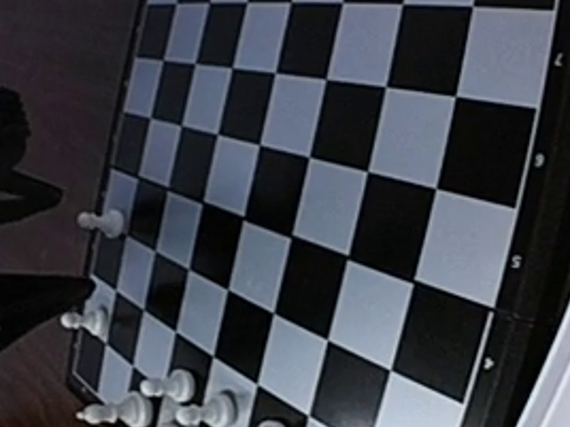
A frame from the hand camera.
Input: Work out whether the surface at (x=283, y=83) or the surface at (x=464, y=313) is the more distant one.
Output: The surface at (x=283, y=83).
Input: Is the surface at (x=241, y=236) out past 5.9 inches from the camera? Reply YES or NO.
Output: YES.
Input: What is the depth value of the surface at (x=9, y=122)? A rough figure will do. Don't use digits.
Output: Eleven inches.
Input: From the camera, how far is the surface at (x=322, y=385)? A rough figure will do. Don't use digits.
Output: Eleven inches.
Input: what depth is the surface at (x=334, y=158) at
A rough figure will do. Don't use digits.
Output: Eleven inches.
Input: Depth of the surface at (x=283, y=86) from the viewer? A rough figure will do. Don't use digits.
Output: Twelve inches.
